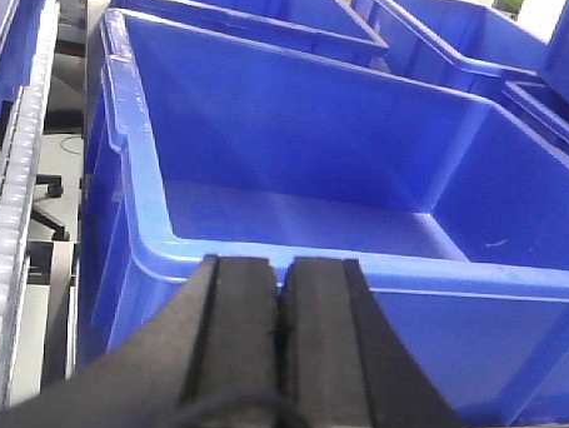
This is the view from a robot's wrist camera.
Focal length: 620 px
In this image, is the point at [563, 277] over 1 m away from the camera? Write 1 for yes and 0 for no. 0
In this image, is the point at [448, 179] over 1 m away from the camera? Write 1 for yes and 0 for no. 0
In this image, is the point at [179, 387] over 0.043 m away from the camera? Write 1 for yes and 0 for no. 1
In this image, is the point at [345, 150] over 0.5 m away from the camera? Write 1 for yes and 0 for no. 1
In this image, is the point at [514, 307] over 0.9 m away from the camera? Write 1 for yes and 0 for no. 0
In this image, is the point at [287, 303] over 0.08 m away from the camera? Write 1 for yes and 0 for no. 1
